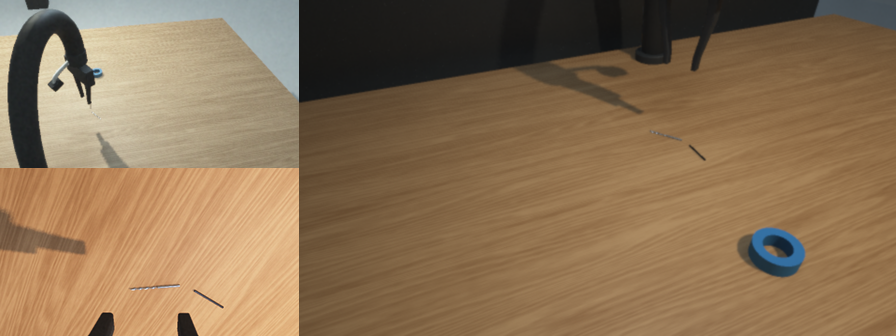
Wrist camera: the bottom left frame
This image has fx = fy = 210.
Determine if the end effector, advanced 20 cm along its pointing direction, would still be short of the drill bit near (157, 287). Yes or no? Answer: no
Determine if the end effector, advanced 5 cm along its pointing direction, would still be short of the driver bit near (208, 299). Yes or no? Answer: yes
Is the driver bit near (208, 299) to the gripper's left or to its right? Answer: right
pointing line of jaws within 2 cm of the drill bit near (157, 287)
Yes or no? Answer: no
